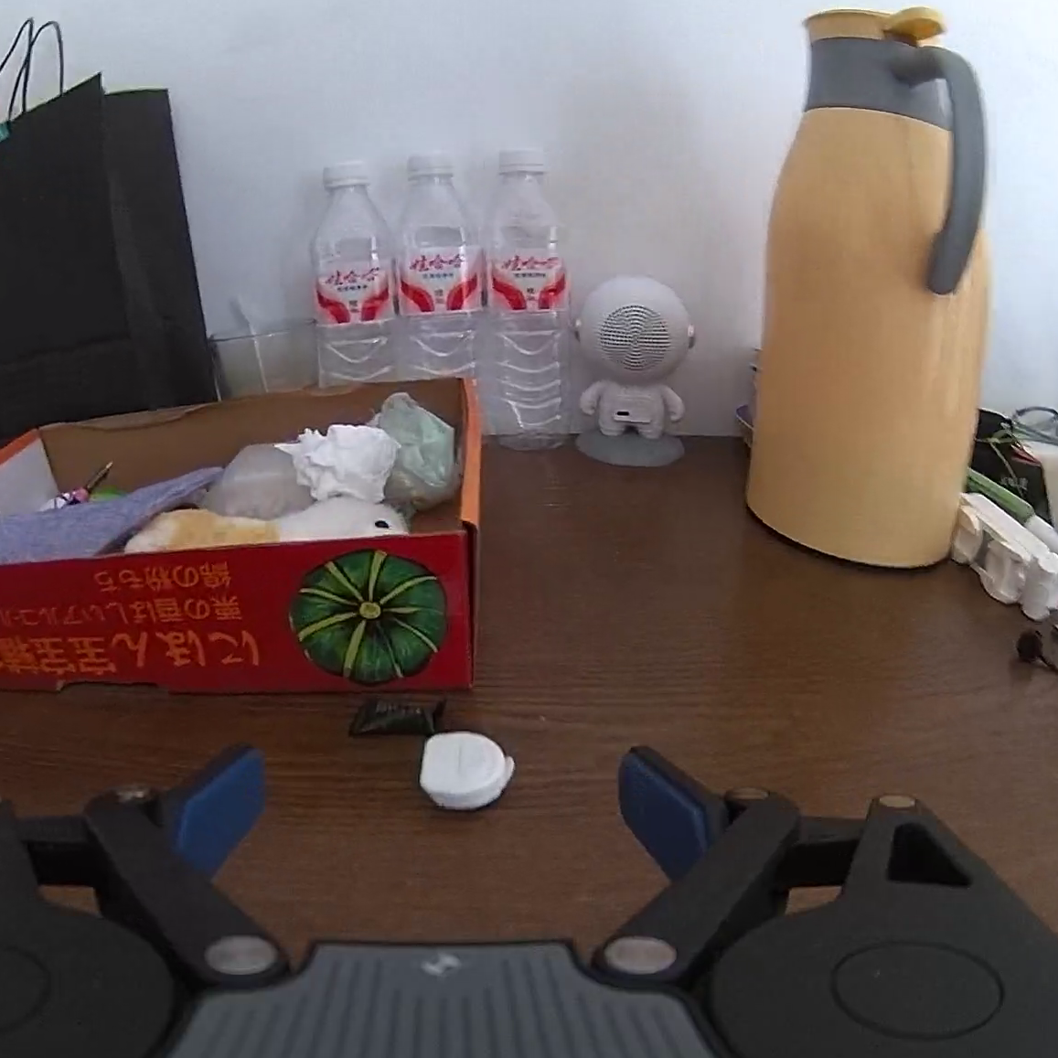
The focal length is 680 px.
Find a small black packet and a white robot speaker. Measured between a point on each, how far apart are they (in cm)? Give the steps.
Small black packet: pixel (397, 716), depth ≈ 25.2 cm
White robot speaker: pixel (630, 367), depth ≈ 45.0 cm
Gap in the image plane ≈ 25.5 cm
Depth gap = 45.0 − 25.2 = 19.8 cm
Straight-line distance = √(gap in the image plane² + depth gap²) = √(25.5² + 19.8²) = 32.3 cm
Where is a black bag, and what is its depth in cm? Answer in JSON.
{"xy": [48, 284], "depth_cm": 40.3}
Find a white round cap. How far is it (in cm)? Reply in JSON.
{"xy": [465, 771], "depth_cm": 22.1}
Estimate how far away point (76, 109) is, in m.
0.332
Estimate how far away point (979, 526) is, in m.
0.311
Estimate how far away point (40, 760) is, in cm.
24.5
